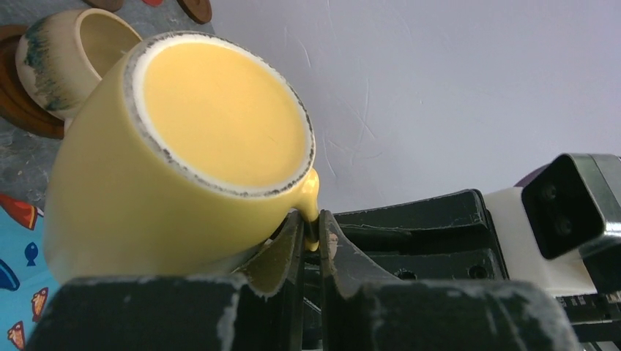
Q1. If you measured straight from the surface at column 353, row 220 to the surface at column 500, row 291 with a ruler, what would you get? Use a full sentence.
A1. distance from the surface at column 353, row 220 to the surface at column 500, row 291 is roughly 14.2 cm

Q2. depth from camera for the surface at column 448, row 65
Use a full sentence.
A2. The scene depth at the surface at column 448, row 65 is 61.8 cm.

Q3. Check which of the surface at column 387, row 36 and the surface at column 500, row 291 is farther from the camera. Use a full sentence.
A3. Between the surface at column 387, row 36 and the surface at column 500, row 291, the greater distance from the camera belongs to the surface at column 387, row 36.

